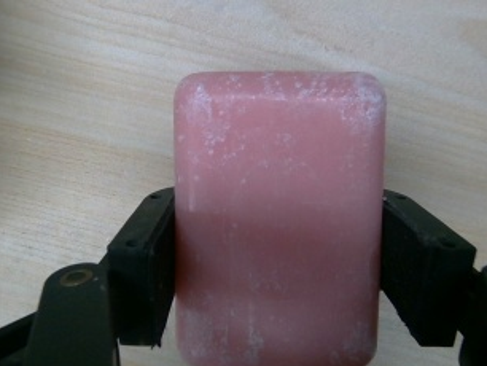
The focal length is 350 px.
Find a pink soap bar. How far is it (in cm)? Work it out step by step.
Location: (279, 131)
Opposite edges: (175, 221), (379, 221)
Apparent span = 379 − 175 = 204 px
Physical span ≈ 4.6 cm
Depth = focal length × physical span / apparent span = 350 × 4.6 / 204 = 7.9 cm
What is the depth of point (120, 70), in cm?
12.9
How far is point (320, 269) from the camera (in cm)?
7.6
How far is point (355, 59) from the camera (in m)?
0.121
